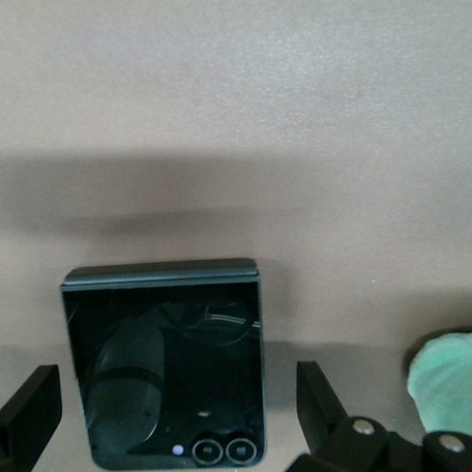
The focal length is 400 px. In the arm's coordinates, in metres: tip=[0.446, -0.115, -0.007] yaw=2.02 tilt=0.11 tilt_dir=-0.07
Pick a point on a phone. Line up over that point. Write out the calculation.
Phone: at (165, 364)
Where the gripper would land: (178, 371)
Gap right in the image: about -0.002 m
Gap up in the image: about 0.013 m
Image right, in the arm's axes = (cos(yaw), sin(yaw)) = (cos(2.02), sin(2.02)) = (-0.434, 0.901)
Image up, in the arm's axes = (-sin(yaw), cos(yaw)) = (-0.901, -0.434)
Move = gap right * image right + gap up * image up = -0.002 * (-0.434, 0.901) + 0.013 * (-0.901, -0.434) = (-0.011, -0.007) m
New position = tip + move = (0.446, -0.115) + (-0.011, -0.007) = (0.435, -0.122) m
Length of the move = sqrt((-0.011)^2 + (-0.007)^2) = 0.013 m
Lined up to begin with (within 0.02 m)? 0.013 < 0.02, so yes
